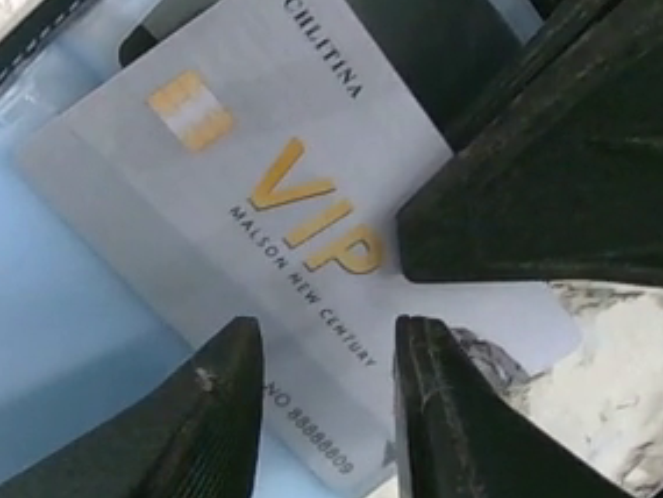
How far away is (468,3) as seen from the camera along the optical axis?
0.180m

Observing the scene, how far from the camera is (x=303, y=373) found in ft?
0.569

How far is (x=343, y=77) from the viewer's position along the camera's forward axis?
6.02 inches

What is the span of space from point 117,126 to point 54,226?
0.019 m

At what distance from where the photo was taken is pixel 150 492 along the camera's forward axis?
8.4cm

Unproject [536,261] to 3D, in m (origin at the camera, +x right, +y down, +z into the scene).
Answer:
(0.031, 0.002, 0.152)

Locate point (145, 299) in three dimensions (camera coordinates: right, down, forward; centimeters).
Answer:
(-3.0, 0.8, 16.4)

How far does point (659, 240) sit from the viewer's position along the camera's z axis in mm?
149

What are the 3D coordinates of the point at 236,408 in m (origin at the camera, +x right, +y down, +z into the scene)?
(-0.011, 0.019, 0.120)

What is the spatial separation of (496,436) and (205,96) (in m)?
0.077

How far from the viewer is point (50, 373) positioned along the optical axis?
16.2 centimetres

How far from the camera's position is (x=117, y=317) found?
0.164 m

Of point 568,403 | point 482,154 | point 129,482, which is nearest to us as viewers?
point 129,482

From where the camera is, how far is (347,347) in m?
0.173

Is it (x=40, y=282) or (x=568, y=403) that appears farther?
(x=568, y=403)

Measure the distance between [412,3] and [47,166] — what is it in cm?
6.8

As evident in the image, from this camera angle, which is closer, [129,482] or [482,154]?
[129,482]

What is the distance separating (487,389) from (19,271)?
80 millimetres

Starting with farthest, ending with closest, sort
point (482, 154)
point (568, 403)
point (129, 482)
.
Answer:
1. point (568, 403)
2. point (482, 154)
3. point (129, 482)

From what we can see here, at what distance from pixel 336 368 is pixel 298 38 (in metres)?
0.058

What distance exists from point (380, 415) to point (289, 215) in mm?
43

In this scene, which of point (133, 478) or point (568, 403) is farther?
point (568, 403)

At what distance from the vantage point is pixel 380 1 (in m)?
0.173
